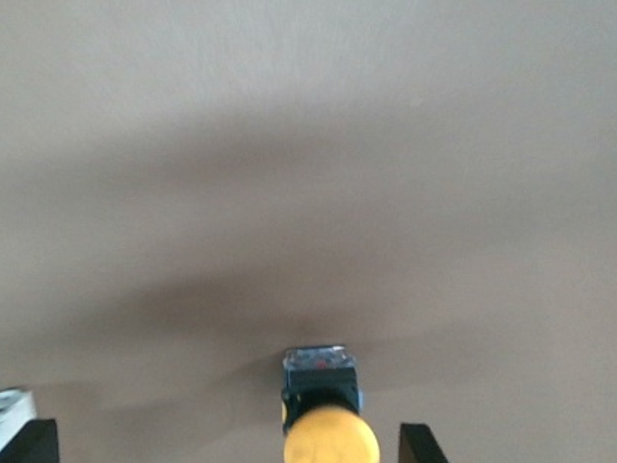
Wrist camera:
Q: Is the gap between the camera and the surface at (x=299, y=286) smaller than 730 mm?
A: Yes
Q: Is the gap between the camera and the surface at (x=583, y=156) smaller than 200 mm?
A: No
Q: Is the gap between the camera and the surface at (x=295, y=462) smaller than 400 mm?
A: Yes
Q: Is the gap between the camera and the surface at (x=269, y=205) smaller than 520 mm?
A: Yes
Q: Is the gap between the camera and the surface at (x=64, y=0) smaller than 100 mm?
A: No
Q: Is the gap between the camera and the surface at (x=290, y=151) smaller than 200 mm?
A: No
